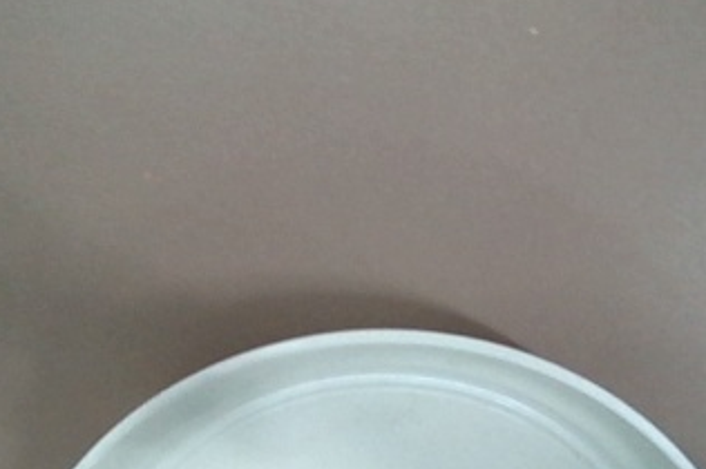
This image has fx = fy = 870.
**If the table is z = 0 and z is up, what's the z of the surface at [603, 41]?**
0.0 centimetres

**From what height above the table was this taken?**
22.5 centimetres

